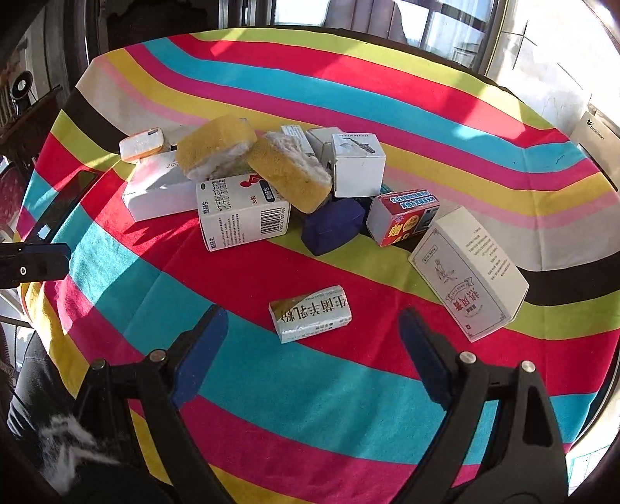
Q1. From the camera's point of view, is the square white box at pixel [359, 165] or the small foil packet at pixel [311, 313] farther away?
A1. square white box

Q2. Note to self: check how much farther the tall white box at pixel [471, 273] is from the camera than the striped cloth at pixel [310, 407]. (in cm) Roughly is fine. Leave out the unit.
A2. 2

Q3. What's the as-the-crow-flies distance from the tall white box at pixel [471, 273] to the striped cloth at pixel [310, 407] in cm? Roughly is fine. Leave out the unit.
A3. 14

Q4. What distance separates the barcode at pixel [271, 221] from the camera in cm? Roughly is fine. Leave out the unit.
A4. 18

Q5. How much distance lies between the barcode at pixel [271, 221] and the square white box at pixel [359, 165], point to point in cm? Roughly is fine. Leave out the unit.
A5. 8

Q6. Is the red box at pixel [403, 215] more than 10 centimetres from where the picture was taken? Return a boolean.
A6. true

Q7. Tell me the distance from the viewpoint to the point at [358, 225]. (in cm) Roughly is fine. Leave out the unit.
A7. 20

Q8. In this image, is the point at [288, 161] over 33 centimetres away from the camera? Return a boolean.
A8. false

